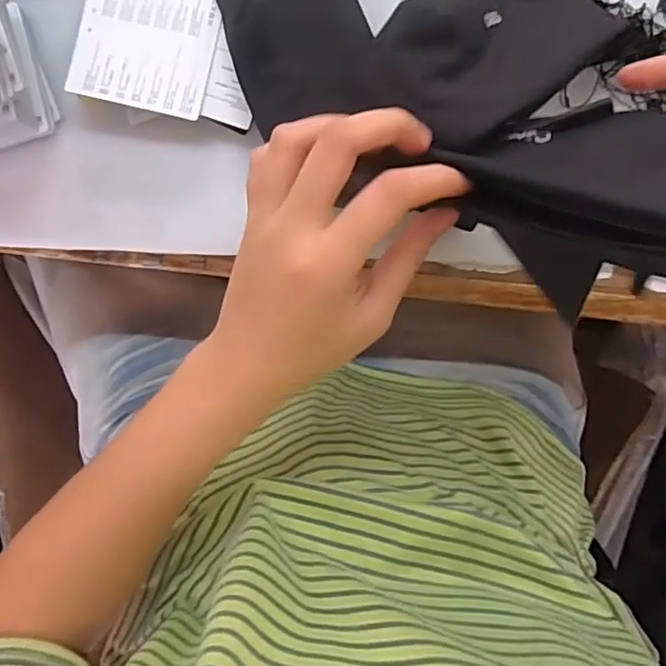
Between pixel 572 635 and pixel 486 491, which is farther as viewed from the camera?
pixel 486 491

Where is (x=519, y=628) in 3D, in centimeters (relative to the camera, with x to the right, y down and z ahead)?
(8.5, 13.5, 30.5)

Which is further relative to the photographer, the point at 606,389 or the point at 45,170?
the point at 606,389

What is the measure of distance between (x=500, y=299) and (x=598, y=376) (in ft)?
1.244

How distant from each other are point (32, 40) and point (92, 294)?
210 millimetres

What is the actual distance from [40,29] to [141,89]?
3.62 inches

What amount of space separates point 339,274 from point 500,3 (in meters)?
0.211

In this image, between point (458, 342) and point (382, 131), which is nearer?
point (382, 131)

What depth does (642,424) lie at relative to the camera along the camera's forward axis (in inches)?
23.51

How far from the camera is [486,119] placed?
25.8cm

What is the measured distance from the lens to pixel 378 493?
338 mm

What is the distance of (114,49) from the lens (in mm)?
365

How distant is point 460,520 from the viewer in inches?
13.16

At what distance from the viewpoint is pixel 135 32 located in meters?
0.364

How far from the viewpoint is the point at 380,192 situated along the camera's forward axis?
0.735 ft

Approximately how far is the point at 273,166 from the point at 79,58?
227 millimetres

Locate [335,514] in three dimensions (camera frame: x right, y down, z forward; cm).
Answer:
(-0.1, 9.3, 33.1)

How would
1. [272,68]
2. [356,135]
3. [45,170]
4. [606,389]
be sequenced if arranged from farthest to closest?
[606,389] > [45,170] > [272,68] > [356,135]

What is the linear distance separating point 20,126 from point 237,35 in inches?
6.20

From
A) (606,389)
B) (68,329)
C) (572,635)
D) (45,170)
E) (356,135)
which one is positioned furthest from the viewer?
(606,389)

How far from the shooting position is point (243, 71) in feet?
1.137

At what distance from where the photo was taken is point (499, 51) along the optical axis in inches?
11.67

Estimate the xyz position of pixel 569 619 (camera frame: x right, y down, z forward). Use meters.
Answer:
(0.115, 0.139, 0.327)
